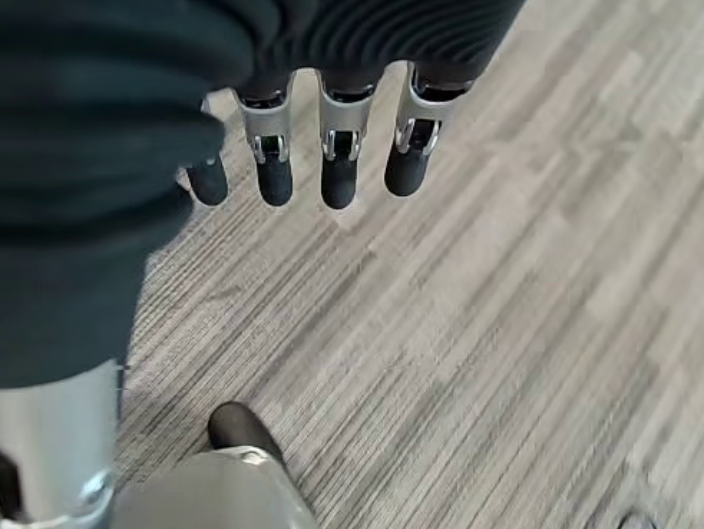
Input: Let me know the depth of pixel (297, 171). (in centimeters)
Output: Roughly 63.6 cm.
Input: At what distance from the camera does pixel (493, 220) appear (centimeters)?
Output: Roughly 69.7 cm.
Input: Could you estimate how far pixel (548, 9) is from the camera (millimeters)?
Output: Roughly 833 mm.
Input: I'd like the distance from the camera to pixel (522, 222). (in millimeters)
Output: Roughly 709 mm.
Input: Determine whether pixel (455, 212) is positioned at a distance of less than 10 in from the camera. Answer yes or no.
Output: No.
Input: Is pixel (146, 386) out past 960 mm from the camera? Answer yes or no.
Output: No.
